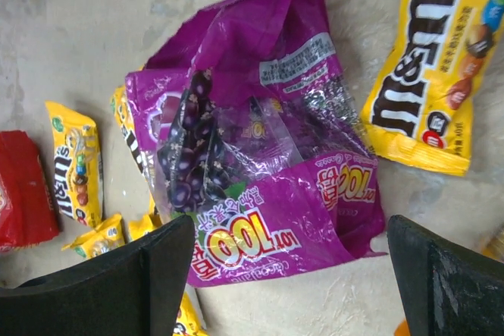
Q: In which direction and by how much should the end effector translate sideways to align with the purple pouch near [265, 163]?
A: left 1.3 cm
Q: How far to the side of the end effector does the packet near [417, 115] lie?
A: right 6.3 cm
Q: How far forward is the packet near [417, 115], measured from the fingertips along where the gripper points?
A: 4.9 cm
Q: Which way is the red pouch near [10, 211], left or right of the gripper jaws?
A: left
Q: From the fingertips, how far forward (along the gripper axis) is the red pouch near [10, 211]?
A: 11.7 cm
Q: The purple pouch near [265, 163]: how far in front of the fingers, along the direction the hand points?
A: 2.8 cm
